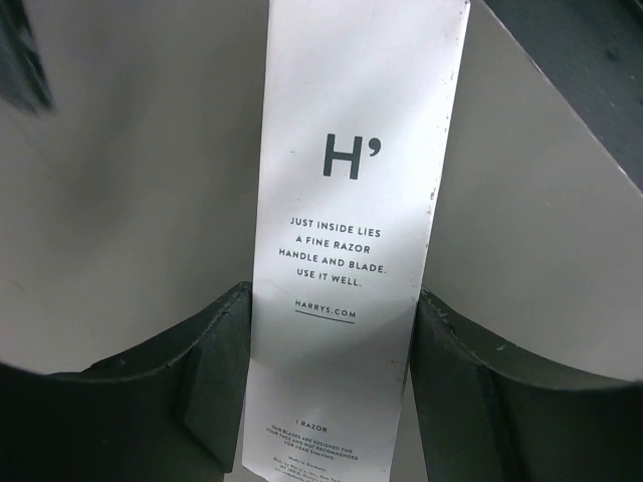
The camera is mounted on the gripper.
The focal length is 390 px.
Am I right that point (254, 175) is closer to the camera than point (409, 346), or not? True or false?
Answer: False.
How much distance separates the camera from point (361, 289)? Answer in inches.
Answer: Around 4.7 inches.
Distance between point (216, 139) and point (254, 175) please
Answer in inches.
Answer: Around 0.9 inches, point to point.
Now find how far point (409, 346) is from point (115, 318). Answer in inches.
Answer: Somewhere around 5.9 inches.
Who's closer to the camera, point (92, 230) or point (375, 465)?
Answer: point (375, 465)
